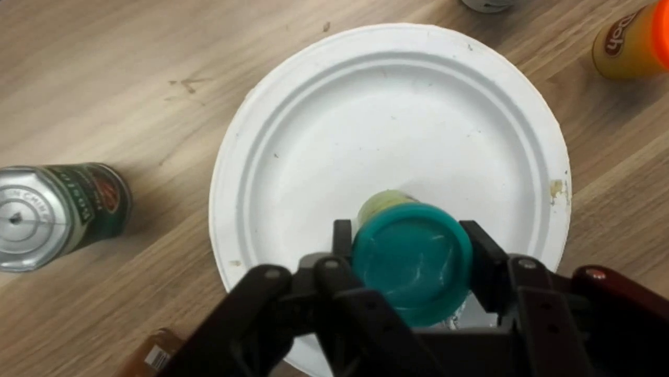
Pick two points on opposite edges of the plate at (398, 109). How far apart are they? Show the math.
Real span ≈ 20.5 cm
Opposite edges: (216, 163), (563, 141)
Span in the image = √((563 - 216)² + (163 - 141)²) = 348 px
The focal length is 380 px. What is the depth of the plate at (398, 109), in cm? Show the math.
Depth = focal length × real span / span in the image = 380 × 20.5 / 348 = 22.4 cm
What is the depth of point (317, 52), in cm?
21.0
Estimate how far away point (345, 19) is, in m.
0.231
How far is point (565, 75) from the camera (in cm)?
25.1
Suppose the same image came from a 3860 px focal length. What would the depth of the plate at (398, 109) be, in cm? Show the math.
Depth = focal length × real span / span in the image = 3860 × 20.5 / 348 = 227.4 cm
